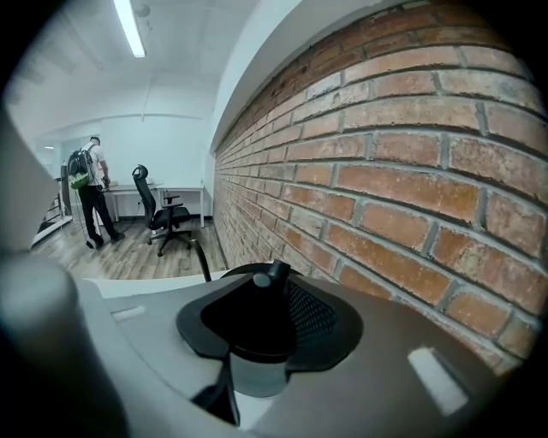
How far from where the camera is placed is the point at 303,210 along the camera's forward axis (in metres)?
0.311

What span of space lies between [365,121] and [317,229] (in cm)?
23.0

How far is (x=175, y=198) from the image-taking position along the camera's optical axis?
5.888ft

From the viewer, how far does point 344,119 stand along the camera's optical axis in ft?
0.651

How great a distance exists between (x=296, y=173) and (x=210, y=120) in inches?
112.81

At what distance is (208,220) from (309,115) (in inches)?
107.78

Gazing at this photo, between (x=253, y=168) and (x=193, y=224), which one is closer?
(x=253, y=168)

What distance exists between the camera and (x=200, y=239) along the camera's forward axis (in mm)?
1794

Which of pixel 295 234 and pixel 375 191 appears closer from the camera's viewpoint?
pixel 375 191

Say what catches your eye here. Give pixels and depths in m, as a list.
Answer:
- lid knob (271,275): 0.096 m

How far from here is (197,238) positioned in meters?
1.819

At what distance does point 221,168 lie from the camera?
4.919 feet

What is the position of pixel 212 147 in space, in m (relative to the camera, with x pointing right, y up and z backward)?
(-0.968, 1.073, -1.818)

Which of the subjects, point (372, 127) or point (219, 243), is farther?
point (219, 243)

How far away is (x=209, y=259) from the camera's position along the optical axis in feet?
4.607

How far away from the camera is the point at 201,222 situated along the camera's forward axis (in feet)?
7.143

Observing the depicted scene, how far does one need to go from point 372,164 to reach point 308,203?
6.14 inches

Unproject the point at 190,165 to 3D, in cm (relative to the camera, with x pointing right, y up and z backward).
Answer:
(-160.4, 95.4, -216.5)
